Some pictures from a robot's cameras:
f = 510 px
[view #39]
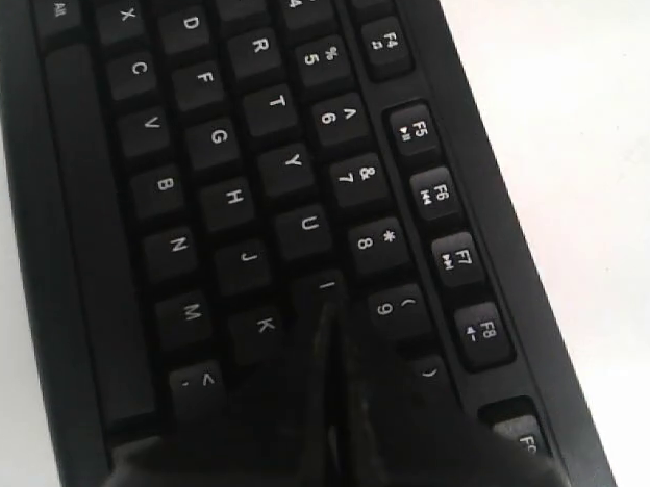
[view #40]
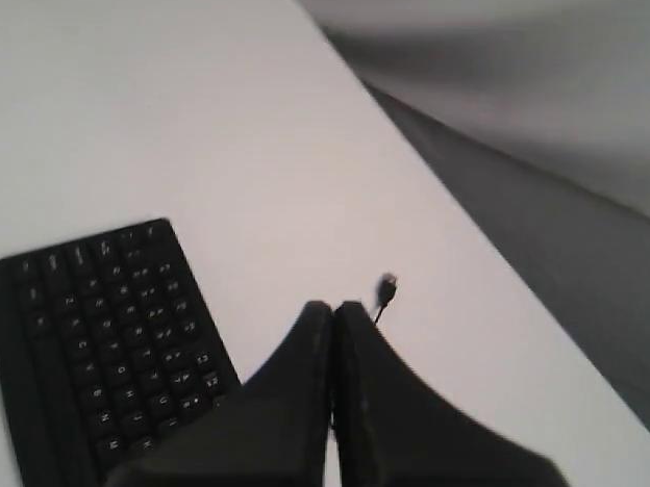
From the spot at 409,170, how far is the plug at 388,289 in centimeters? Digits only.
18.5
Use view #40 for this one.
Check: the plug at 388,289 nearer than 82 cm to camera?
yes
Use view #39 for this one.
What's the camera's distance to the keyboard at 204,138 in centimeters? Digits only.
15.2
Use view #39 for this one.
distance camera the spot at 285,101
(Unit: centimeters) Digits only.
15.0
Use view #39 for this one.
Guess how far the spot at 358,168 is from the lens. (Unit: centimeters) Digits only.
14.5
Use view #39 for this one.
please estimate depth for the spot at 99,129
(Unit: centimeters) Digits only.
15.6
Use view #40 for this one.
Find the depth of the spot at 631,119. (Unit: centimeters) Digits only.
63.7
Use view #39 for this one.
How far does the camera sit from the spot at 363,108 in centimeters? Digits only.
14.8
